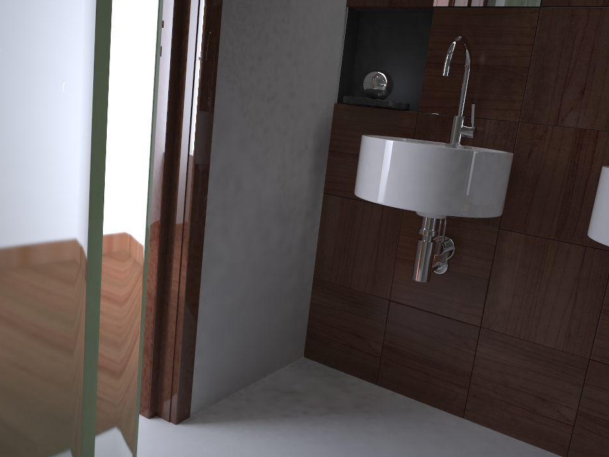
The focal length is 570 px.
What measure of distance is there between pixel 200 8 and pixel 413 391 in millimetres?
1370

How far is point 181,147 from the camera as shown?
4.94 ft

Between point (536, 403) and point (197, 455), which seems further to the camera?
point (536, 403)

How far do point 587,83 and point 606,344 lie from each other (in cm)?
72

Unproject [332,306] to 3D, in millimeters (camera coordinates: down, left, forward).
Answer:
(284, -104, 2089)

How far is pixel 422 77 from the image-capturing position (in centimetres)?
193

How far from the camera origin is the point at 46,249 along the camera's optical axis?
0.34 metres

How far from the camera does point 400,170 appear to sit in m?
1.44

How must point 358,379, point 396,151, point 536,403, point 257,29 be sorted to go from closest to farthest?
point 396,151, point 257,29, point 536,403, point 358,379

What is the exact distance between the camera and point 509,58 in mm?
1666

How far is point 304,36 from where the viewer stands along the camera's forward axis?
178 cm

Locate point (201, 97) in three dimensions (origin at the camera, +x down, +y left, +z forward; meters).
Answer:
(-0.33, 0.26, 1.46)

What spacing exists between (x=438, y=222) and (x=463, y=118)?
0.32 m

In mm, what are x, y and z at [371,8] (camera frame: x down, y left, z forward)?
(-732, -224, 1914)

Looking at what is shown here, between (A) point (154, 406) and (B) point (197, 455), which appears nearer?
(B) point (197, 455)

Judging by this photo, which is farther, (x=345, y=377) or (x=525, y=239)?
(x=345, y=377)

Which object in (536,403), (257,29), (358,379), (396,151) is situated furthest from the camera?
(358,379)

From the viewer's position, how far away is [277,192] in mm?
1827

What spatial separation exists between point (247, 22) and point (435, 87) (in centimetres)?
62

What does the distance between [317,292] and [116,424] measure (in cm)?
171

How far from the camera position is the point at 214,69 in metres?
1.48

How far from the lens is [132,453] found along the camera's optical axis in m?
0.44

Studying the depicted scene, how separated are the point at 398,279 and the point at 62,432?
5.33 feet
